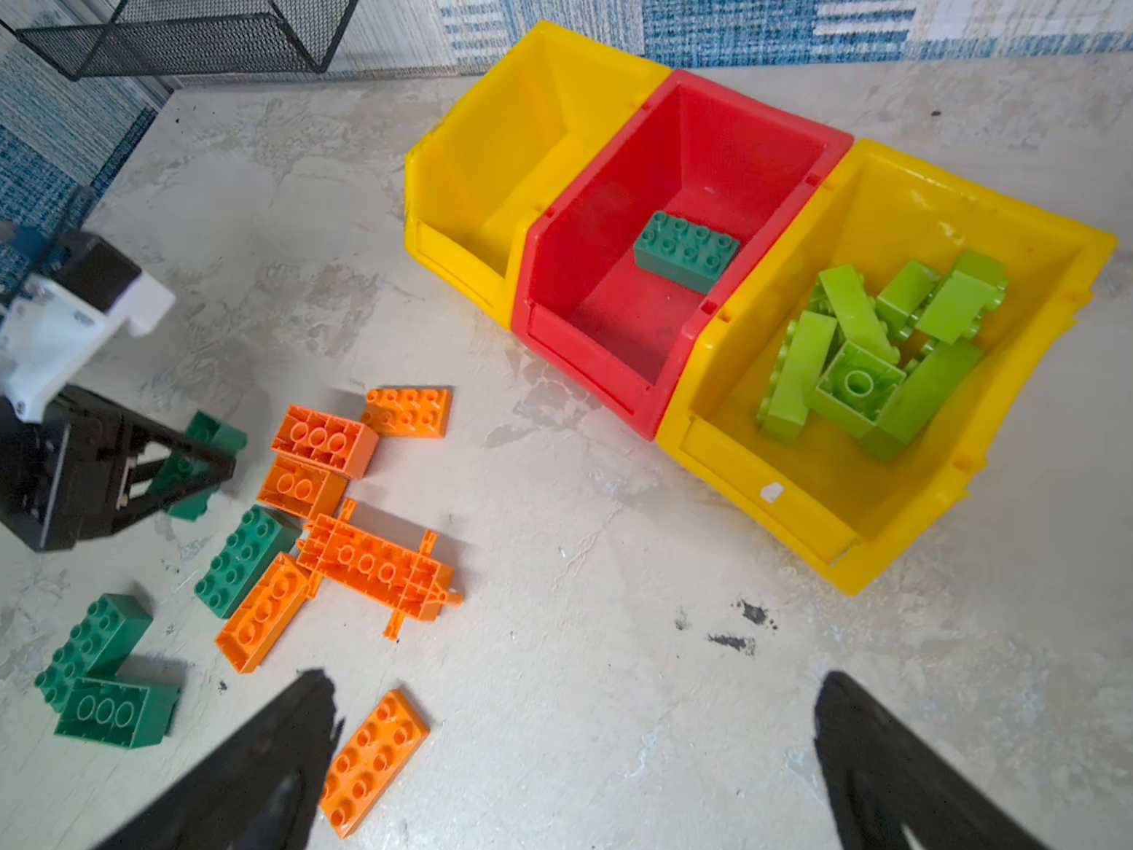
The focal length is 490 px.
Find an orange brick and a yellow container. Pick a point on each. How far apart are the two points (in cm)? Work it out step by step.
Orange brick: pixel (366, 767), depth ≈ 27.1 cm
Yellow container: pixel (847, 487), depth ≈ 27.0 cm
Difference across the image ≈ 30.2 cm
Depth difference = 27.1 - 27.0 = 0.1 cm
Straight-line distance = √(difference across the image² + depth difference²) = √(30.2² + 0.1²) = 30.2 cm
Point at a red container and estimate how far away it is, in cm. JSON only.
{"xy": [711, 156], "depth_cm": 32.6}
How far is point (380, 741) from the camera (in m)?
0.274
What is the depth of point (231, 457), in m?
0.330
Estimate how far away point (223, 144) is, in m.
0.542
